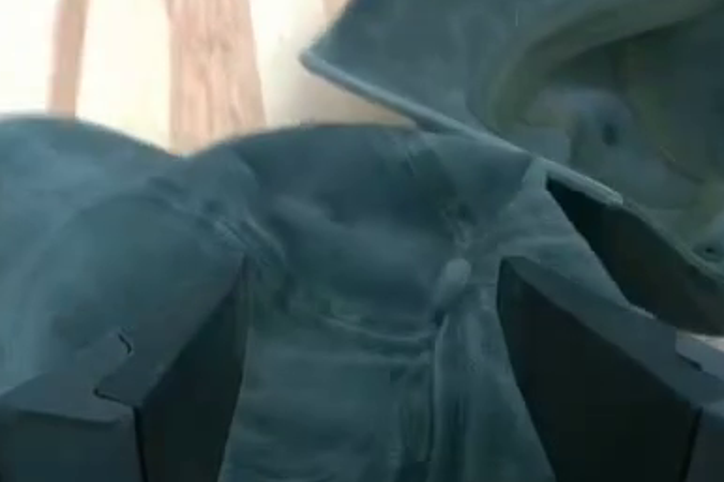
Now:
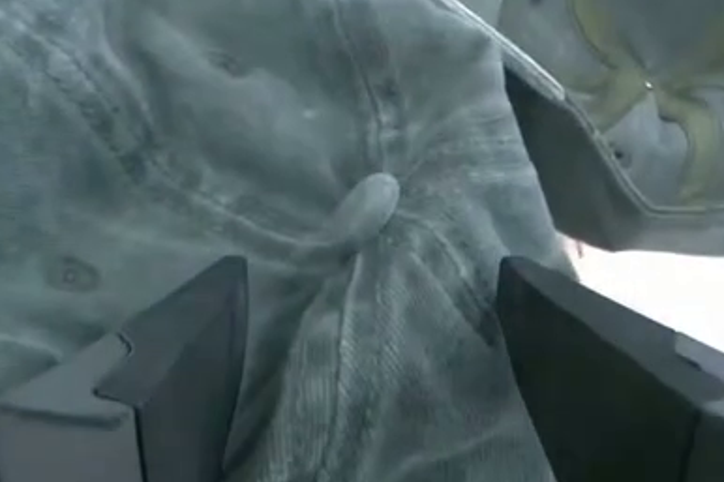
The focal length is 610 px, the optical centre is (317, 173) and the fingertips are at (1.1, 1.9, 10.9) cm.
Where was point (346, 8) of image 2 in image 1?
[419, 161]
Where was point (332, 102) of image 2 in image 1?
[422, 230]
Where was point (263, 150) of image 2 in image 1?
[373, 278]
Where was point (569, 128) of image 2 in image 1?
[635, 225]
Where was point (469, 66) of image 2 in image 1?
[521, 180]
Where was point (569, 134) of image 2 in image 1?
[637, 230]
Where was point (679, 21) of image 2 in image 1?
out of view
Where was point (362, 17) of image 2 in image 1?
[432, 165]
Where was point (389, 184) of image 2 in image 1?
[461, 264]
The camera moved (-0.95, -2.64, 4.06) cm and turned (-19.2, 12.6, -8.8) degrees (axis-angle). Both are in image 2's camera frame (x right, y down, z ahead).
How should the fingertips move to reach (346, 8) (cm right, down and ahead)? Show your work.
Same point in image 1: (419, 161)
Lens distortion: small
Corrected for the turn = (419, 161) rotated by (19.2, -12.6, 8.8) degrees = (302, -45)
Parallax in y = -45 - 8 = -53 px
Pixels from centre = -45 - 173 = -218 px
Depth = (focal length * move down - pixels from centre * move ahead) / parallax = (610 * (-2.64) - (-218) * 4.06) / (-53) = (-1610.4 - (-885.08)) / (-53) = -725.32 / (-53) = 13.7 cm
Right of the camera = (x - centre x) * depth / focal length = (346 - 317) * 13.7 / 610 = 0.7 cm
Down from the camera = (y - centre y) * depth / focal length = (8 - 173) * 13.7 / 610 = -3.7 cm
Offset = (right, down, depth) - fingertips = (0.7, -3.7, 13.7) - (1.1, 1.9, 10.9) = (-0.4, -5.6, 2.8) cm
Between the fingers? no
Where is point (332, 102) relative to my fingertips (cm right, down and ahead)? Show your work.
Same point in image 1: (422, 230)
Lens distortion: small
Corrected for the turn = (422, 230) rotated by (19.2, -12.6, 8.8) degrees = (293, 28)
Parallax in y = 28 - 102 = -74 px
Pixels from centre = 28 - 173 = -145 px
Depth = (focal length * move down - pixels from centre * move ahead) / parallax = (610 * (-2.64) - (-145) * 4.06) / (-74) = (-1610.4 - (-588.7)) / (-74) = -1021.7 / (-74) = 13.8 cm
Right of the camera = (x - centre x) * depth / focal length = (332 - 317) * 13.8 / 610 = 0.3 cm
Down from the camera = (y - centre y) * depth / focal length = (102 - 173) * 13.8 / 610 = -1.6 cm
Offset = (right, down, depth) - fingertips = (0.3, -1.6, 13.8) - (1.1, 1.9, 10.9) = (-0.8, -3.5, 2.9) cm
Between the fingers? no
